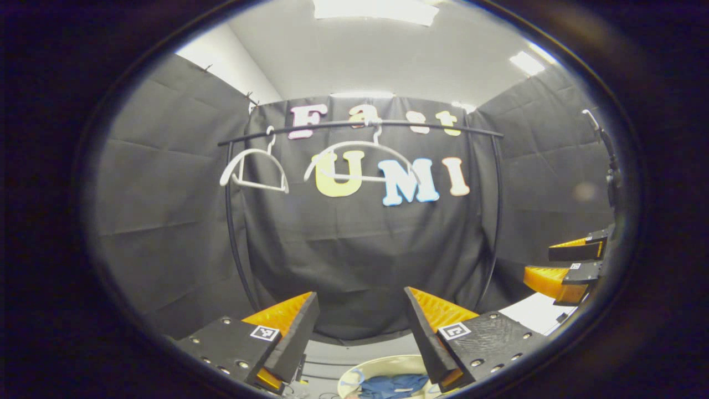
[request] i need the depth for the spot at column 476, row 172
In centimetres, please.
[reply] 95.0 cm
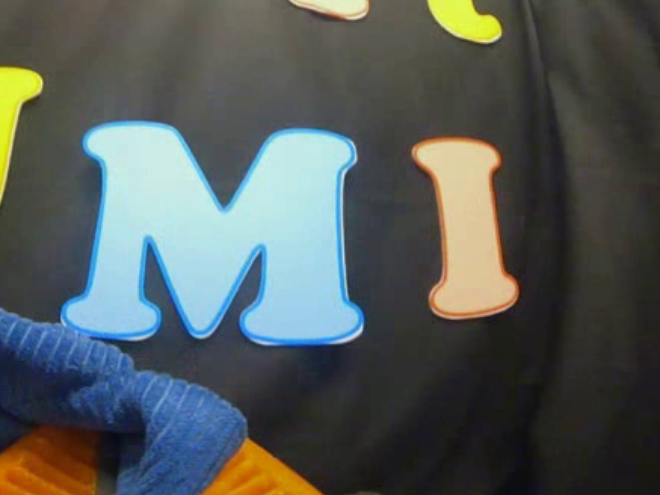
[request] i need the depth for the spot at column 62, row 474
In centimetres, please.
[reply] 9.2 cm
